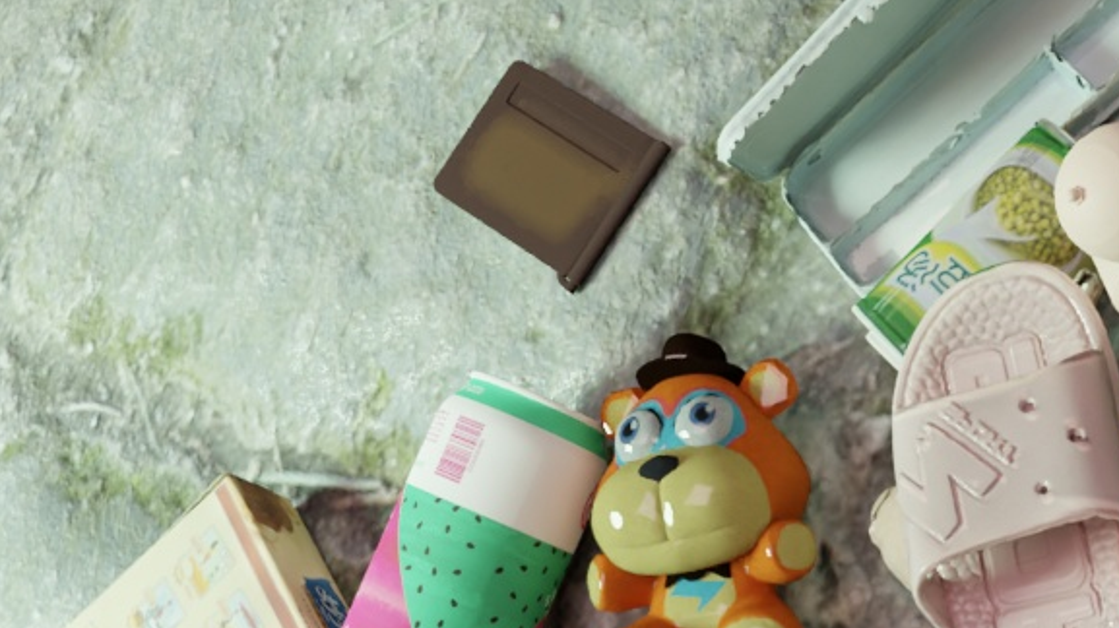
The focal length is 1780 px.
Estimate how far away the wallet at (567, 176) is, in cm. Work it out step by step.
Endpoints: (473, 119), (625, 221)
Physical size: about 9.8 cm
Apparent size = sqrt((625 - 473)^2 + (221 - 119)^2) = 183 px
Distance from the camera = focal length * physical size / apparent size = 1780 * 9.8 / 183 = 95.3 cm
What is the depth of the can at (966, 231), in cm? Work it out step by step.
Endpoints: (868, 342), (1069, 143)
Physical size: about 12.5 cm
Apparent size = sqrt((1069 - 868)^2 + (342 - 143)^2) = 283 px
Distance from the camera = focal length * physical size / apparent size = 1780 * 12.5 / 283 = 78.6 cm
